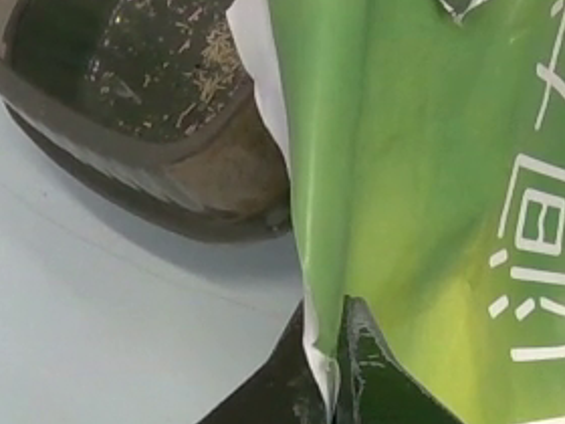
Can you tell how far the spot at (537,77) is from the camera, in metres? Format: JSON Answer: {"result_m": 0.186}
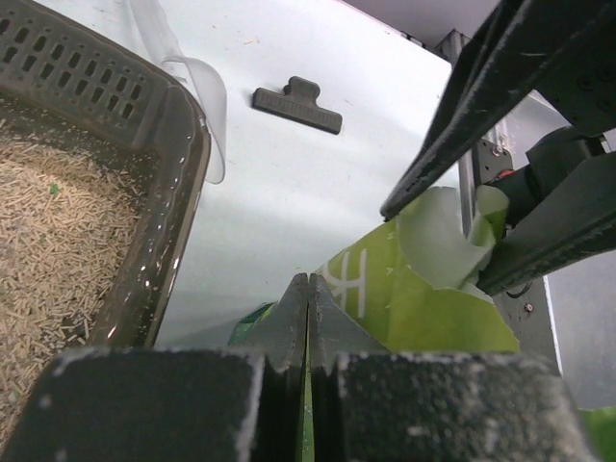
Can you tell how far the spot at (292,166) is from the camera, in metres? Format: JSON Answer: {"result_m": 0.380}
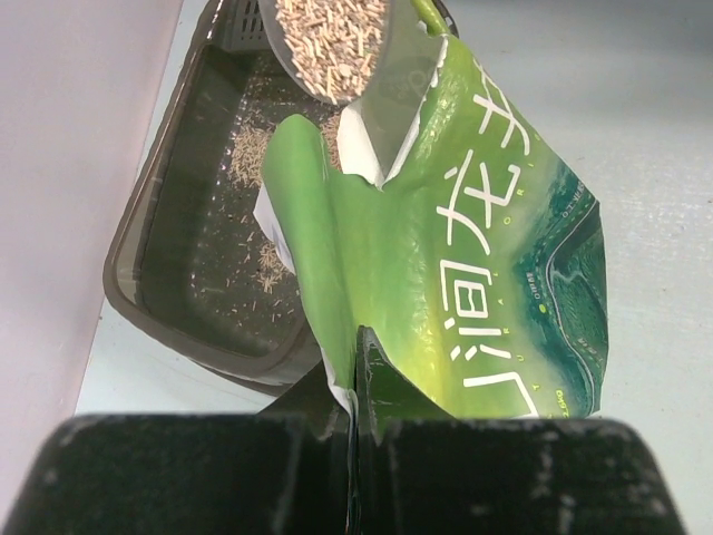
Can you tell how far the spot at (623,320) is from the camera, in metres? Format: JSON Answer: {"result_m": 0.321}
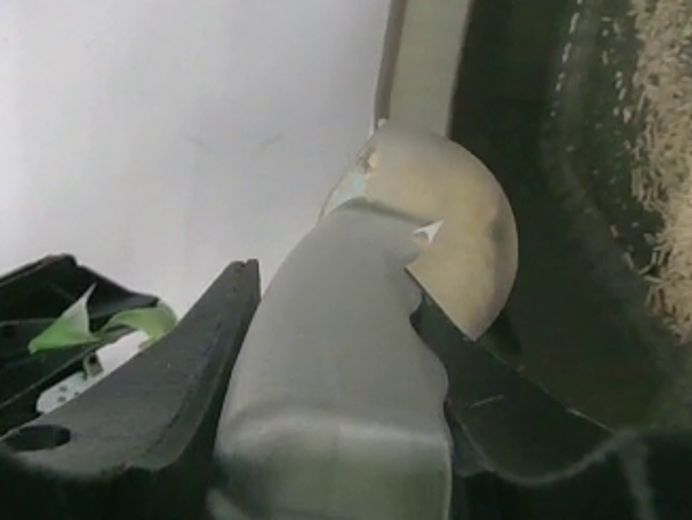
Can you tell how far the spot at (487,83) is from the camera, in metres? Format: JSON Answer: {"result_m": 0.488}
